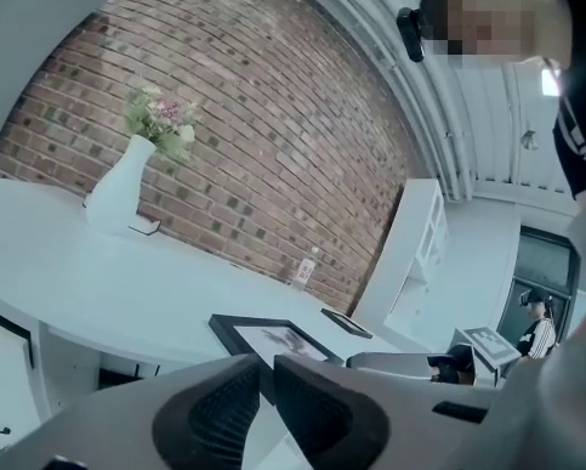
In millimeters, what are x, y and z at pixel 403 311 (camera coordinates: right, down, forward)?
(1126, 731, 1620)

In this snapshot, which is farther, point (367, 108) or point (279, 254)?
point (367, 108)

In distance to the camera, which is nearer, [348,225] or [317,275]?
[317,275]

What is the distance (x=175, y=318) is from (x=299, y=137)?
3.055 feet

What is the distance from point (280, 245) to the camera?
90.4 cm

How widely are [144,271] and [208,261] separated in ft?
1.03

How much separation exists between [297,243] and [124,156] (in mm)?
809

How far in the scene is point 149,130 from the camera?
0.28 m

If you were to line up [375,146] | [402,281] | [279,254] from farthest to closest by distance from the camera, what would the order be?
[375,146] → [402,281] → [279,254]

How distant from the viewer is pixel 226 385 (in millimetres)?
62

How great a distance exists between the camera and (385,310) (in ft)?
3.73

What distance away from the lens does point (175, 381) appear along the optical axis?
2.11 inches

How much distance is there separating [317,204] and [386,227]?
2.677 ft

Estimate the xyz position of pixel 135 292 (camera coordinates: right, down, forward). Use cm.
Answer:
(-19.1, 6.5, 16.8)

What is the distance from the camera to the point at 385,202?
1416mm

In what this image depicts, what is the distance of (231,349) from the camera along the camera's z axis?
148 mm

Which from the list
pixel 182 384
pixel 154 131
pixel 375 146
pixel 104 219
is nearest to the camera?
pixel 182 384

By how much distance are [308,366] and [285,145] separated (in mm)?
906

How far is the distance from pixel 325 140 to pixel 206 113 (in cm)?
62.5

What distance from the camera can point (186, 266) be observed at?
37.1cm

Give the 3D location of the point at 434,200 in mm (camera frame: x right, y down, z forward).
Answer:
(1089, -283, 1254)

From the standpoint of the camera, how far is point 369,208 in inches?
50.91

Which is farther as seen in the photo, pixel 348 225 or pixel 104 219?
pixel 348 225
